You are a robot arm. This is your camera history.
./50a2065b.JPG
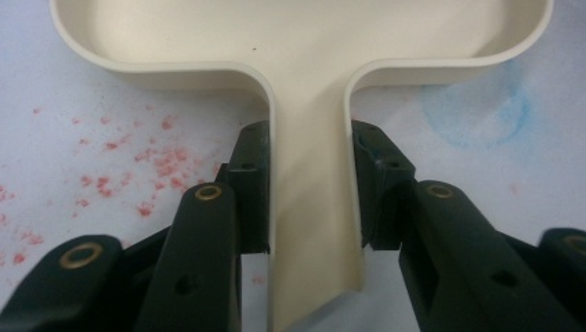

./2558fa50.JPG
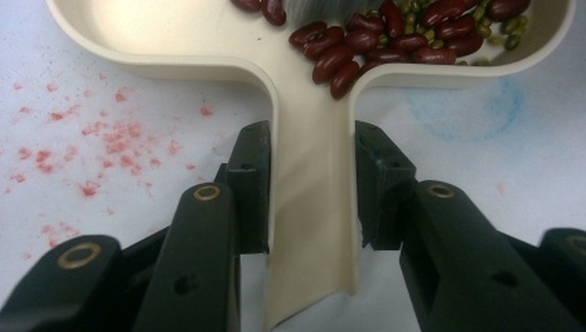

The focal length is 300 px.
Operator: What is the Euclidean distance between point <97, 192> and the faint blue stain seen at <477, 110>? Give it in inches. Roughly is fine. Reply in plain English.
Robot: Measured in 3D, the distance from point <97, 192> to the faint blue stain seen at <477, 110> is 6 inches.
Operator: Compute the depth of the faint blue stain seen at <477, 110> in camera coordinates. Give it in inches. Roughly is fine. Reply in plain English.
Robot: The estimated depth of the faint blue stain seen at <477, 110> from the camera is 4 inches.
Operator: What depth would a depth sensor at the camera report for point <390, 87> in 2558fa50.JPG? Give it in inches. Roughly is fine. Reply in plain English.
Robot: Measured from the camera, point <390, 87> in 2558fa50.JPG is 4 inches away.
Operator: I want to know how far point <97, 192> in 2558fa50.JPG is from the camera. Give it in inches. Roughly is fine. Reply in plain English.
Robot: Point <97, 192> in 2558fa50.JPG sits 4 inches from the camera.
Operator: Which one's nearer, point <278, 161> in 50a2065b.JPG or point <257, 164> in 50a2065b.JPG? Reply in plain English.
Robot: Looking at point <278, 161> in 50a2065b.JPG and point <257, 164> in 50a2065b.JPG, what sits nearer the lens is point <257, 164> in 50a2065b.JPG.
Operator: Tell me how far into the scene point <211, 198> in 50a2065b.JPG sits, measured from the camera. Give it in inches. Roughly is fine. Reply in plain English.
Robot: From where the picture was taken, point <211, 198> in 50a2065b.JPG is about 3 inches away.
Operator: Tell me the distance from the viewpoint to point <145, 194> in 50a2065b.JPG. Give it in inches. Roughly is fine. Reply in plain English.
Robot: Point <145, 194> in 50a2065b.JPG lies at roughly 5 inches from the camera.
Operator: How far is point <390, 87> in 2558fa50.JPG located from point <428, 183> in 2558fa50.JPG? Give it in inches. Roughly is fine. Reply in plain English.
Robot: Measured in 3D, the distance from point <390, 87> in 2558fa50.JPG to point <428, 183> in 2558fa50.JPG is 2 inches.
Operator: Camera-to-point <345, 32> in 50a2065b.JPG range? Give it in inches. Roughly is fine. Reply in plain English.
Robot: In camera coordinates, point <345, 32> in 50a2065b.JPG has a depth of 5 inches.
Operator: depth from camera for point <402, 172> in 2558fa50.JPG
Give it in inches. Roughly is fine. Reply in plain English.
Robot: The scene depth at point <402, 172> in 2558fa50.JPG is 3 inches.
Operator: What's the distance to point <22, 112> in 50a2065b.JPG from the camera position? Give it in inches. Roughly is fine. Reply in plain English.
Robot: The z-distance from the camera to point <22, 112> in 50a2065b.JPG is 5 inches.
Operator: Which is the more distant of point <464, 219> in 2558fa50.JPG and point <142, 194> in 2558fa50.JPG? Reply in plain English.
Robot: Between point <464, 219> in 2558fa50.JPG and point <142, 194> in 2558fa50.JPG, the one lying at greater depth is point <142, 194> in 2558fa50.JPG.
